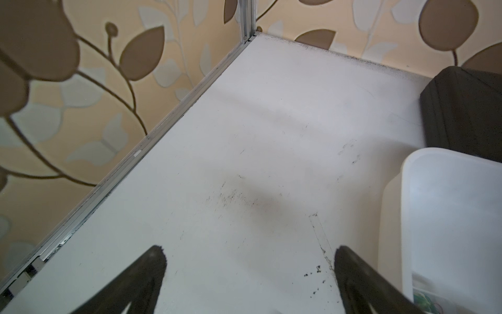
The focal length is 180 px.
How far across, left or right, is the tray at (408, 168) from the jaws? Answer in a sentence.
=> The sideways correction needed to align the end effector with the tray at (408, 168) is 7.0 inches right.
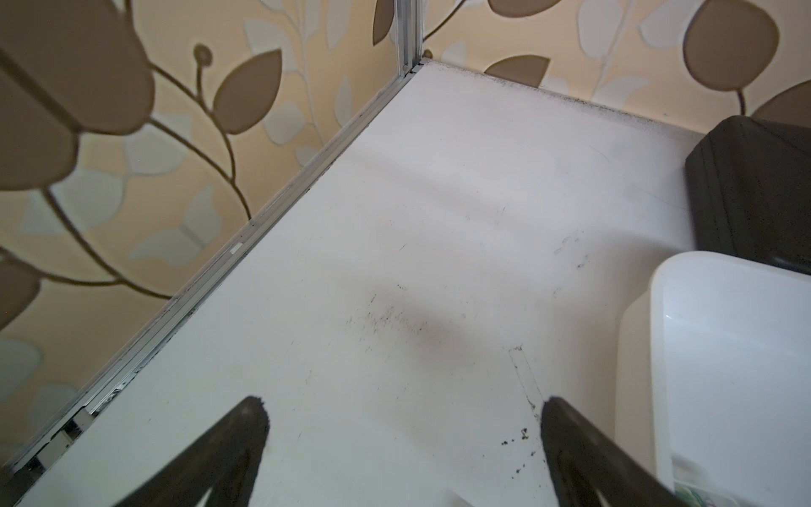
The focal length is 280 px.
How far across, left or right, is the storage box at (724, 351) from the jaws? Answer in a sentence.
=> The sideways correction needed to align the end effector with the storage box at (724, 351) is 10.6 inches right.
